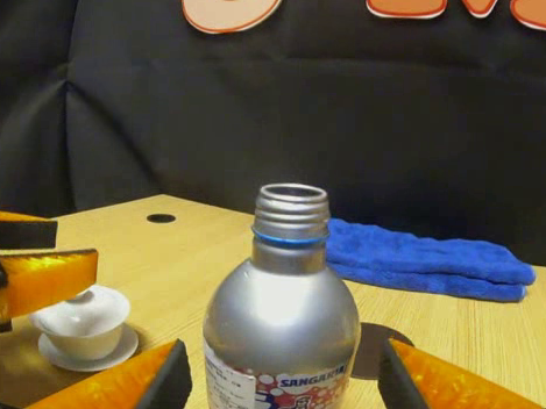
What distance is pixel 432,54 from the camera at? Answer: 0.38 metres
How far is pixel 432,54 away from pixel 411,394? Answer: 0.42 metres
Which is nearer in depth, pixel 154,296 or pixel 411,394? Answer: pixel 411,394
